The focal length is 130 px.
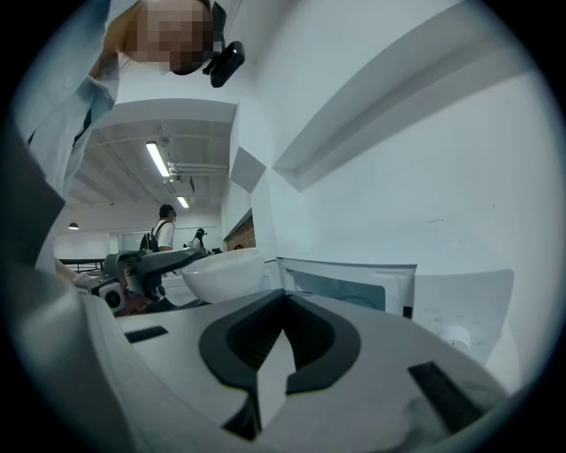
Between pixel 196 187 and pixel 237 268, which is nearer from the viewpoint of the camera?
pixel 237 268

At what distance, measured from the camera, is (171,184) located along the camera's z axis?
8.825 ft

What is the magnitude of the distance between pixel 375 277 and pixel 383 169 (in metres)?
0.373

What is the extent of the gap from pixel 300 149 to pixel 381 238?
1.646ft

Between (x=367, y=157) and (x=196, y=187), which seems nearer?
(x=367, y=157)

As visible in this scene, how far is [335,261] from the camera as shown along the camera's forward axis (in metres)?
0.210

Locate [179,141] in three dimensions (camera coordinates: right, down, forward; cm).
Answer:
(-178.4, -141.4, 172.5)

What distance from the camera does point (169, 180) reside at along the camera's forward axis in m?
2.449

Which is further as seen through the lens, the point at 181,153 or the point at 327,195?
the point at 181,153

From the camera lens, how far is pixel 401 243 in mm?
323

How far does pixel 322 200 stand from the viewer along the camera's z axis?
60.6 centimetres

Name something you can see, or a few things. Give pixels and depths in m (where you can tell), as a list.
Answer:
- microwave (354, 287): 0.436 m
- bowl (225, 270): 0.106 m
- person (164, 226)

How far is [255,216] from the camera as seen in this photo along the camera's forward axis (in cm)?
93.5

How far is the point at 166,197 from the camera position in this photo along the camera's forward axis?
3410 mm

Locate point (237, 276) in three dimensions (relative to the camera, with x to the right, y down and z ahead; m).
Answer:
(-0.041, 0.047, 0.111)

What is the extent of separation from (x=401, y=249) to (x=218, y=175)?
3565 mm

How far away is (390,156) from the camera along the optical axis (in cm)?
32.2

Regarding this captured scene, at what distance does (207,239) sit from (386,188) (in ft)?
16.079
